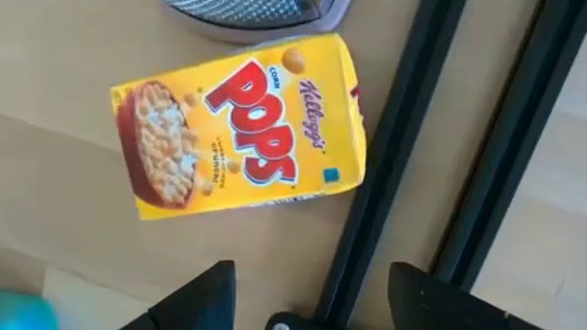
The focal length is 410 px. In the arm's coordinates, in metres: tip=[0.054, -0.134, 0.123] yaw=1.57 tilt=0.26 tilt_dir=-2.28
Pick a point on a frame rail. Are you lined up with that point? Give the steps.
Frame rail: at (388, 202)
Where the gripper would land: (341, 197)
Gap right in the image ≈ 0.026 m
Gap up in the image ≈ 0.001 m
Image right, in the arm's axes = (cos(yaw), sin(yaw)) = (cos(1.57), sin(1.57)) = (0.001, 1.000)
Image up, in the arm's axes = (-sin(yaw), cos(yaw)) = (-1.000, 0.001)
Move = gap right * image right + gap up * image up = 0.026 * (0.001, 1.000) + 0.001 * (-1.000, 0.001) = (-0.001, 0.026) m
Goal = tip + move = (0.054, -0.134) + (-0.001, 0.026) = (0.053, -0.108) m
Distance to move = sqrt((-0.001)^2 + 0.026^2) = 0.026 m
Lined up (within 0.02 m)? 0.026 >= 0.02, so no
